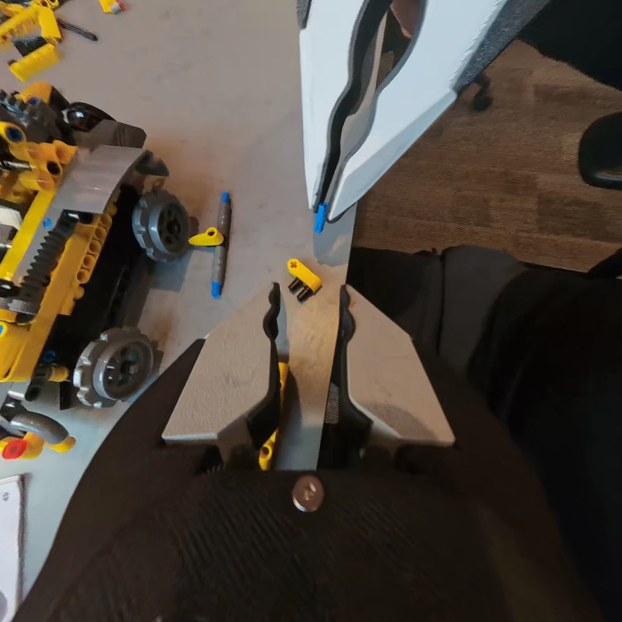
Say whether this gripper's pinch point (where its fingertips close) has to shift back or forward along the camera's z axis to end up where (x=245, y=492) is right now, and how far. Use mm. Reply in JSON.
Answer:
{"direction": "back", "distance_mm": 102}

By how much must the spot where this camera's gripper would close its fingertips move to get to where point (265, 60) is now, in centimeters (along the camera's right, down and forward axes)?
(-3.6, -18.9, 6.0)

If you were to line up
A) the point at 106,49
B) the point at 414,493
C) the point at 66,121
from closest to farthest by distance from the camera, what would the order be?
the point at 414,493 < the point at 66,121 < the point at 106,49

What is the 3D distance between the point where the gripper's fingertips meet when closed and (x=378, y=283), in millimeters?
153

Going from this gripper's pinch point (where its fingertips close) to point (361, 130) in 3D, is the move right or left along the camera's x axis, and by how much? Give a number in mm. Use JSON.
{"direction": "right", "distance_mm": 36}

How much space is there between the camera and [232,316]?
105mm

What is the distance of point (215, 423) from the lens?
0.07 m

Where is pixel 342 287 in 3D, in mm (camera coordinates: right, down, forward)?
(15, -12, 128)

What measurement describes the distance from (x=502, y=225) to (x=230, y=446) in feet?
3.68

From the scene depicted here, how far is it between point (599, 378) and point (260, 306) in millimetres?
195

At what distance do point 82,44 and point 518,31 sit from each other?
0.34 meters

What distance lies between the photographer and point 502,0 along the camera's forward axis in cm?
7.6

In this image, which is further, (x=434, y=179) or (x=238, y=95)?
(x=434, y=179)

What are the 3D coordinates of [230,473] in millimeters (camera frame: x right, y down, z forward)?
(-16, 33, 53)

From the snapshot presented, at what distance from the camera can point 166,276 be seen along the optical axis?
167mm

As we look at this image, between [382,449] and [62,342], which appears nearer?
[382,449]

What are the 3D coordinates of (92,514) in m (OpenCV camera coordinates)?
(-0.042, 0.039, 0.050)

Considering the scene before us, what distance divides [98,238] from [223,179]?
0.288 ft

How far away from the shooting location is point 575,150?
954mm

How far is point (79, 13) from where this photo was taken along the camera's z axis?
239 millimetres

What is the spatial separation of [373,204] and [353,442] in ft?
3.24

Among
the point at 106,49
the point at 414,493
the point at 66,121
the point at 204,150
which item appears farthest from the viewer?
the point at 106,49

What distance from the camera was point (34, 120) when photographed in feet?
0.40

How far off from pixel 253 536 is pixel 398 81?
0.14 m

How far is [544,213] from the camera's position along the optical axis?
0.90m

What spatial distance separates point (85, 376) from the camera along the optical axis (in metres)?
0.12

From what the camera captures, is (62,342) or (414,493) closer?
(414,493)
